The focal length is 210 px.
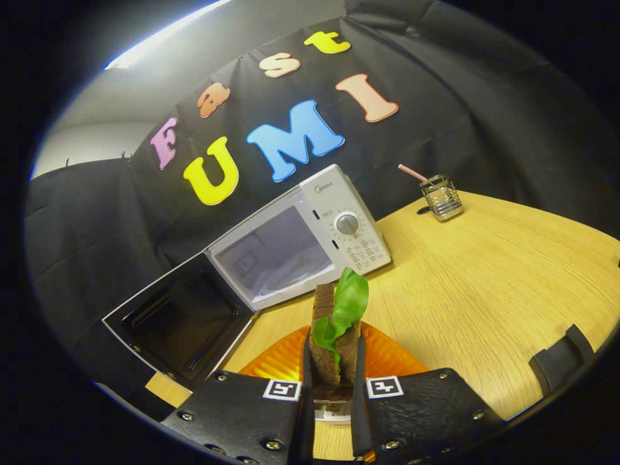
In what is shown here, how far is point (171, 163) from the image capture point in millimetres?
972

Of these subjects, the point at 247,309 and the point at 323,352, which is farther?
the point at 247,309

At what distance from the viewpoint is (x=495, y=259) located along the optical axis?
0.22m

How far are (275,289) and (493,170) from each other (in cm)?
96.7

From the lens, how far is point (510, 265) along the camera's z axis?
18.8 cm

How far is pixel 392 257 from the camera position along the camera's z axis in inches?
17.65

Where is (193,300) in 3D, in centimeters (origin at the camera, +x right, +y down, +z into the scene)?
(-26.7, 17.0, 40.2)

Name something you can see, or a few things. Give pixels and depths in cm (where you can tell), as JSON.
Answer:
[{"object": "small wire holder", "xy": [441, 196]}, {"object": "white microwave", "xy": [303, 236], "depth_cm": 48.8}, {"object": "wooden table", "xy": [496, 284], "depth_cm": 18.1}, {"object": "orange plate", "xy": [389, 359], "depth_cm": 7.9}]

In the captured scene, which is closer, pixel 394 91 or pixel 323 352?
pixel 323 352

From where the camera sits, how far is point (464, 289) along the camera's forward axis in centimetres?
22.0

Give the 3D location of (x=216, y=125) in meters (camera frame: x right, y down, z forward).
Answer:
(-0.489, -0.620, 0.870)

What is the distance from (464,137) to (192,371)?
1200mm

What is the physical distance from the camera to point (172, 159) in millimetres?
966

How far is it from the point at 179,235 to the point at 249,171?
0.60 metres

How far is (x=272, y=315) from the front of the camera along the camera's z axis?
0.50 m

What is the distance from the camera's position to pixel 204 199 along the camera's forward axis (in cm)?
97.4

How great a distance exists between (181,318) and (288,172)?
72.7 cm

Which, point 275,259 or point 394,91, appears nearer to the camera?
point 275,259
